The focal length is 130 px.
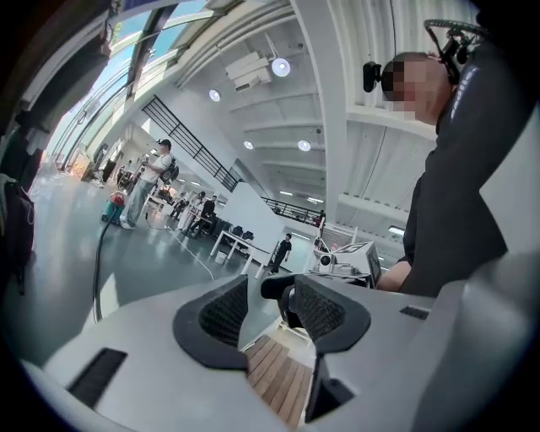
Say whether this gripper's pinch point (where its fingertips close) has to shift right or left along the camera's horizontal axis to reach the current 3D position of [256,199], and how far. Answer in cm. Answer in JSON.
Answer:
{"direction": "left", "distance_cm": 69.9}

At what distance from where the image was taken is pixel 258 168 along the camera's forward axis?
8992 mm

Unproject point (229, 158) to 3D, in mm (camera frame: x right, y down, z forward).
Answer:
(-2341, -3349, 6897)

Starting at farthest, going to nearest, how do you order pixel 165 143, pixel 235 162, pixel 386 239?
pixel 235 162 > pixel 386 239 > pixel 165 143

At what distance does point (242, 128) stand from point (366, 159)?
7.243 m

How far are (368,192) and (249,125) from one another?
6.791m

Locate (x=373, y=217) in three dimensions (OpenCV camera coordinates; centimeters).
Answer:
(270.1, 4.2, 279.5)

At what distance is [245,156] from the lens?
778.0cm

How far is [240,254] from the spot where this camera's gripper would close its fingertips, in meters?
5.652

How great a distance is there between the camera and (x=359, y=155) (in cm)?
158.8

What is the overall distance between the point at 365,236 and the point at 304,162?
5.369 metres

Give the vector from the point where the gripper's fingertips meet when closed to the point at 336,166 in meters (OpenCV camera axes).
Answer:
(1.008, -0.801, 1.639)

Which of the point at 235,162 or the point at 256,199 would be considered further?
the point at 235,162

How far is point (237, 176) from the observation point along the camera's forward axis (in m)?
8.524

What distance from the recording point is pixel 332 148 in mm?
1486

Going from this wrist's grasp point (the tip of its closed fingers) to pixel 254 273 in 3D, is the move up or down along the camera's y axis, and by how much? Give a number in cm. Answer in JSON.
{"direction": "down", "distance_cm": 159.9}

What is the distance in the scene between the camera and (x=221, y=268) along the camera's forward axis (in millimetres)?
2519

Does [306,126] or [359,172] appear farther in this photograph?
[306,126]

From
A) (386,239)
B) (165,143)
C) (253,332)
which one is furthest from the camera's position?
(386,239)

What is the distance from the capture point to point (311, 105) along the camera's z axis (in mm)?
3883

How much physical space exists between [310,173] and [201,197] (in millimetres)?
6479

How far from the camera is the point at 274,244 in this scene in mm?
5419

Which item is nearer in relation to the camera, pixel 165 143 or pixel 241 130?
pixel 165 143

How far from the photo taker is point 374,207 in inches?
88.81

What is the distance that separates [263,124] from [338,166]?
5803 mm

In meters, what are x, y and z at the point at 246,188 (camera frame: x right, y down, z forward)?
(-1.282, -1.542, 7.111)

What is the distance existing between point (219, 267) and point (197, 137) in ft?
19.057
